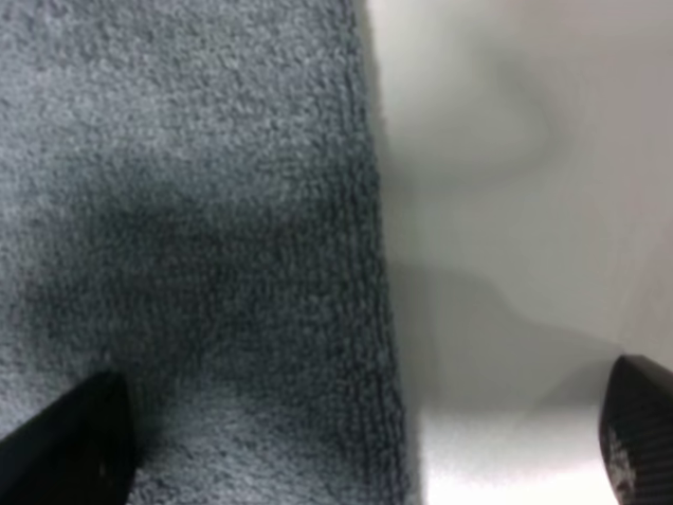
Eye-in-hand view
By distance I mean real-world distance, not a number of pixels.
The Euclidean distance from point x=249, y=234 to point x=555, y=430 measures 0.06 m.
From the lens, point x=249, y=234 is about 0.11 m away.
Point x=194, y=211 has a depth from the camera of 0.11 m.
